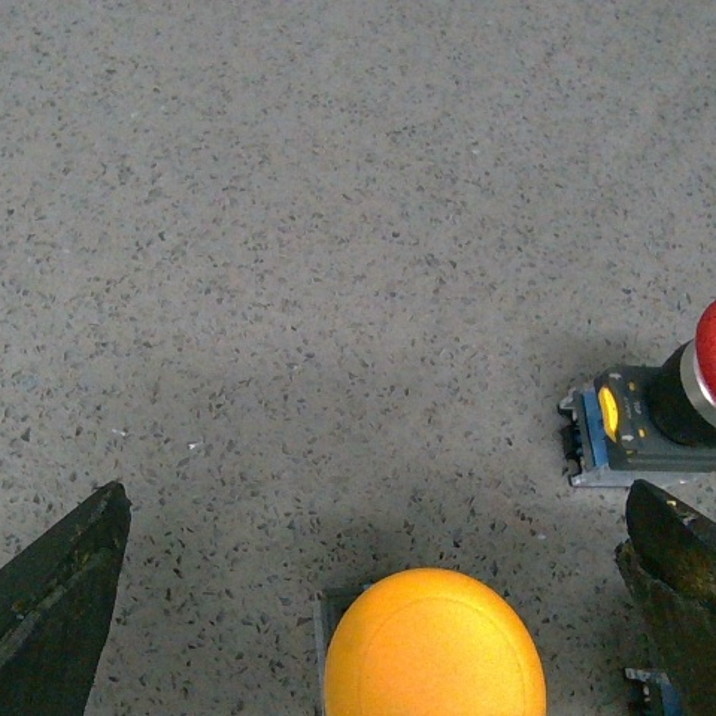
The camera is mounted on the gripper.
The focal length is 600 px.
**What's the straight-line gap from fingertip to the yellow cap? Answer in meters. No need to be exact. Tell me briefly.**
Measured at the fingertips, my distance to the yellow cap is 0.03 m.

